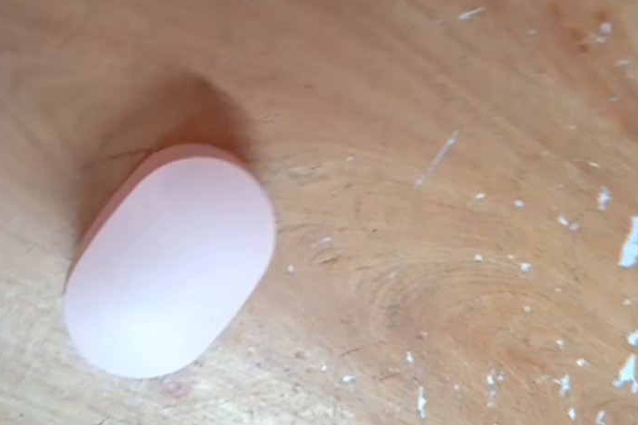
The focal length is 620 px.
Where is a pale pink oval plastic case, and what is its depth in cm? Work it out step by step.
Location: (177, 248)
Edges: (97, 365), (240, 162)
Apparent span = √((240 − 97)² + (365 − 162)²) = 248 px
Physical span ≈ 5.9 cm
Distance from the camera = focal length × physical span / apparent span = 620 × 5.9 / 248 = 14.8 cm
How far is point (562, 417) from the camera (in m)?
0.248
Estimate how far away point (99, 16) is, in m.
0.157
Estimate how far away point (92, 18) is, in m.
0.157
